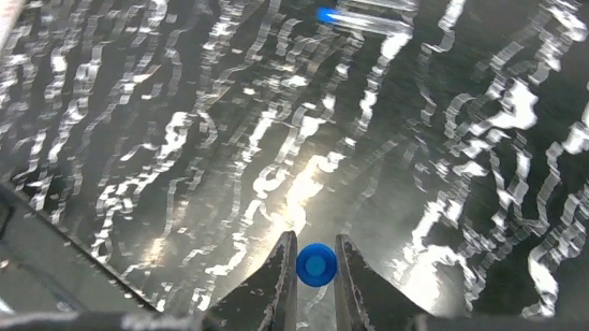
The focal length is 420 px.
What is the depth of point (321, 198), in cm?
40.6
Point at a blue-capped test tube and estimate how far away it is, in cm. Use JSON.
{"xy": [315, 265], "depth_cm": 12.5}
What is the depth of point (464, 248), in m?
0.358
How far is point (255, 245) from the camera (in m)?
0.425
